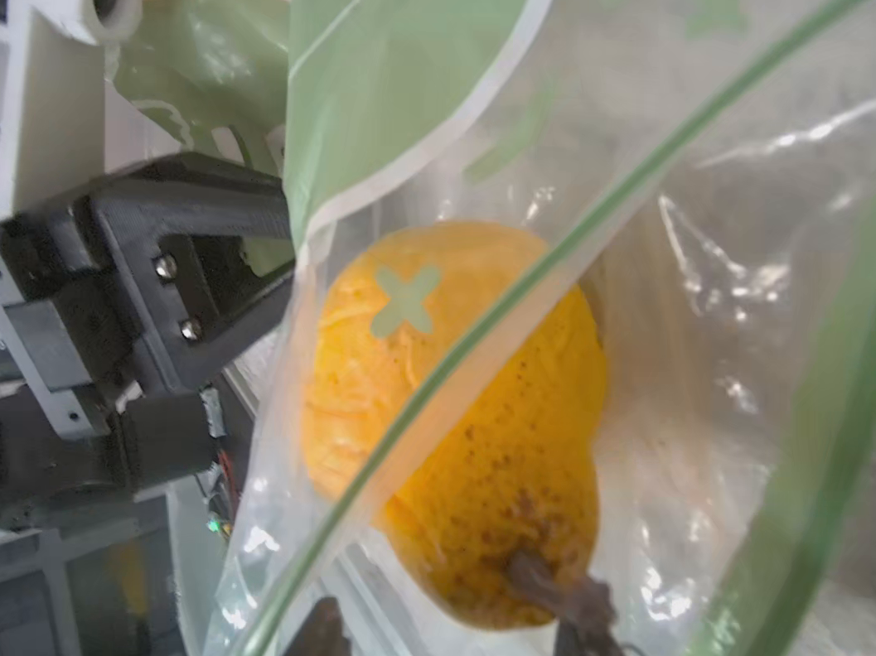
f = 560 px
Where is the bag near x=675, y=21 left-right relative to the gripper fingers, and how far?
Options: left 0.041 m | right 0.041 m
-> right 0.041 m
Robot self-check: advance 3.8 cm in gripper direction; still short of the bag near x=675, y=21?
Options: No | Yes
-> Yes
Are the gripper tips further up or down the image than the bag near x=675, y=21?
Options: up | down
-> down
